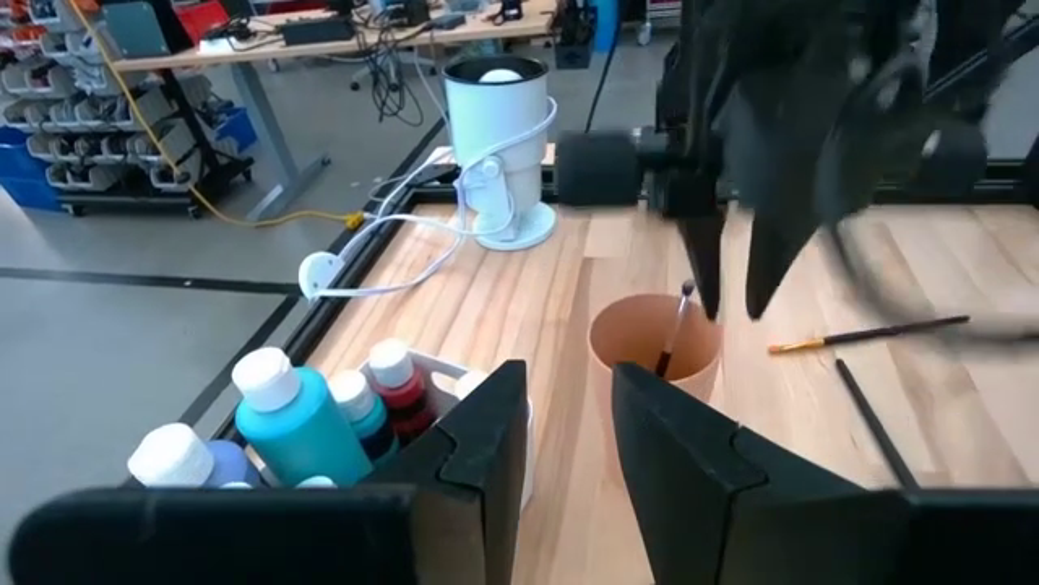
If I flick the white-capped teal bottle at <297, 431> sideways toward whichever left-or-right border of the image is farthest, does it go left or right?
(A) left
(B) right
B
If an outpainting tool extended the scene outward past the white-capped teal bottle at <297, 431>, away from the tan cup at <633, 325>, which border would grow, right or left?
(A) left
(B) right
A
